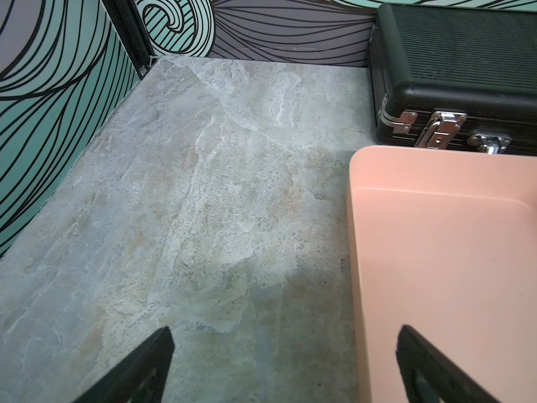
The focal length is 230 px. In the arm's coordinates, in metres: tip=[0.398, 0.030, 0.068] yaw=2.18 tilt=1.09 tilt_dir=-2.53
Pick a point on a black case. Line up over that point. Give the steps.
Black case: at (517, 69)
Spot straight below the gripper: (284, 349)
Gap right in the picture: about 0.219 m
Gap up in the picture: about 0.205 m
Picture right, in the arm's axes = (cos(yaw), sin(yaw)) = (cos(2.18), sin(2.18)) = (-0.572, 0.820)
Picture up, in the arm's axes = (-sin(yaw), cos(yaw)) = (-0.820, -0.572)
Move = gap right * picture right + gap up * picture up = 0.219 * (-0.572, 0.820) + 0.205 * (-0.820, -0.572) = (-0.293, 0.062) m
New position = tip + move = (0.398, 0.030) + (-0.293, 0.062) = (0.105, 0.092) m
Distance to move = sqrt((-0.293)^2 + 0.062^2) = 0.299 m
Lined up before the move (within 0.02 m)? 0.299 >= 0.02, so no
